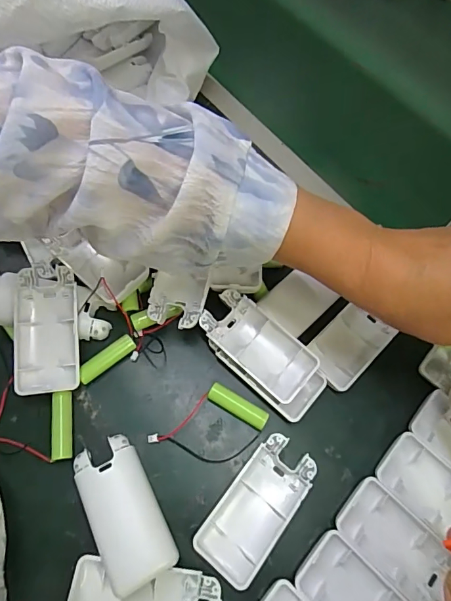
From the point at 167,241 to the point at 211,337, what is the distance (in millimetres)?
101

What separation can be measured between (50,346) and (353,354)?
24.9 centimetres

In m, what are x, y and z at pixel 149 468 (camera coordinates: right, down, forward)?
(-0.056, 0.122, 0.319)

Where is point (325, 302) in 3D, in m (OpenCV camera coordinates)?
(0.086, 0.000, 0.362)

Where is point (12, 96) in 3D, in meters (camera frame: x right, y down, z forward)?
(-0.107, -0.104, 0.210)

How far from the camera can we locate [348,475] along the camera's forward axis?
0.325 metres

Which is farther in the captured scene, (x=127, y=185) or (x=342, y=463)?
(x=342, y=463)

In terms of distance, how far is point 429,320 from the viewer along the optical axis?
0.819ft

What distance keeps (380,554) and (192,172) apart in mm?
287

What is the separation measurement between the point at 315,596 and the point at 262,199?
10.32 inches

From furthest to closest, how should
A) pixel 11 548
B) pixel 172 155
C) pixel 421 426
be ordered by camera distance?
1. pixel 421 426
2. pixel 11 548
3. pixel 172 155

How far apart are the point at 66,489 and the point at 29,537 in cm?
3.7

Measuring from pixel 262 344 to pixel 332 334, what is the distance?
70mm

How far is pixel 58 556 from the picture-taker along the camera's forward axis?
30.0cm

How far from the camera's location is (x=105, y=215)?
0.778 feet

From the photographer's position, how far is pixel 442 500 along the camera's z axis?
0.319 m

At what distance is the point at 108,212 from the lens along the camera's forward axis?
0.775 feet

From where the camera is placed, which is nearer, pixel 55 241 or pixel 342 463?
pixel 342 463

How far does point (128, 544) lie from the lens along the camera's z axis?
292 mm

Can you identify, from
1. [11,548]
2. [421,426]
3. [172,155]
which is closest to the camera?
[172,155]

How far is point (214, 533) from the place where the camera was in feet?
1.009

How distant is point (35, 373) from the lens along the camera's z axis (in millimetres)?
327

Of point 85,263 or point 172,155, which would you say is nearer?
point 172,155
